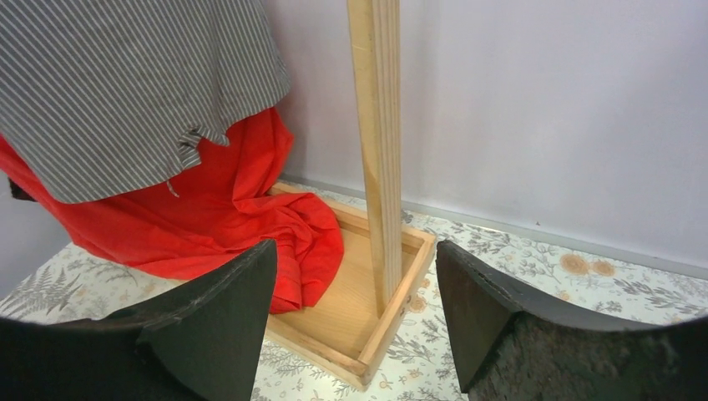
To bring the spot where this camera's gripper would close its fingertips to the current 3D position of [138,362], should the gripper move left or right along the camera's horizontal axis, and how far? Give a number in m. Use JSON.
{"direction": "left", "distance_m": 0.034}

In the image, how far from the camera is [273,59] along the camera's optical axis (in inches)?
20.20

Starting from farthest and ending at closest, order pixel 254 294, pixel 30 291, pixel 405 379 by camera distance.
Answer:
pixel 30 291
pixel 405 379
pixel 254 294

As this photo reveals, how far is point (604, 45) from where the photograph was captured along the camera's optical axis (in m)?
0.415

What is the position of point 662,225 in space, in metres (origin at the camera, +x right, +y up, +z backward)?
(0.453, -0.031, -0.532)

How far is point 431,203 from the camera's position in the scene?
0.674m

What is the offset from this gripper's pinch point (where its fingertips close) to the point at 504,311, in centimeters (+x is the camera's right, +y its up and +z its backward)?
(3.3, -0.6, 7.1)

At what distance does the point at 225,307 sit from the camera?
0.092 meters

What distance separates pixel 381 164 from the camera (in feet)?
1.066

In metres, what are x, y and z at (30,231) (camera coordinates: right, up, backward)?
(-0.598, -0.049, -0.655)

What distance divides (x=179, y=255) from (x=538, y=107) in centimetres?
55.0

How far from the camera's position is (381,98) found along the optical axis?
0.939 feet

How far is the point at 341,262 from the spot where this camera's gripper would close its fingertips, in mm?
449

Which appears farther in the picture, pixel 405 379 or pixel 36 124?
pixel 405 379

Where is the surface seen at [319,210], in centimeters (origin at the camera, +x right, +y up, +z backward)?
(-6.4, -1.0, -61.5)

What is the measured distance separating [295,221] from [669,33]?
531 mm

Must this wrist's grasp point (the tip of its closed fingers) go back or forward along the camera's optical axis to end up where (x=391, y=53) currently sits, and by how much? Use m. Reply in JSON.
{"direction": "forward", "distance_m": 0.131}

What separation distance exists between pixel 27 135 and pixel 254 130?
0.304m

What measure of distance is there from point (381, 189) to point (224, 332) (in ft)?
0.847

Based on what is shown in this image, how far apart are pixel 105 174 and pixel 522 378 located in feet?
1.562

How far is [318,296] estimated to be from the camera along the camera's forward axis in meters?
0.545

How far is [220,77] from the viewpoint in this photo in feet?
1.562

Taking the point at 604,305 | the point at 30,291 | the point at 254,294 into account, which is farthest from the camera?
the point at 30,291

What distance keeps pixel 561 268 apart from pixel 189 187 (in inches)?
23.63

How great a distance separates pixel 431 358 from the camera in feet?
1.564

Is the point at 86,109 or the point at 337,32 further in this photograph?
the point at 337,32

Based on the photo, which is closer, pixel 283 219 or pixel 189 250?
pixel 189 250
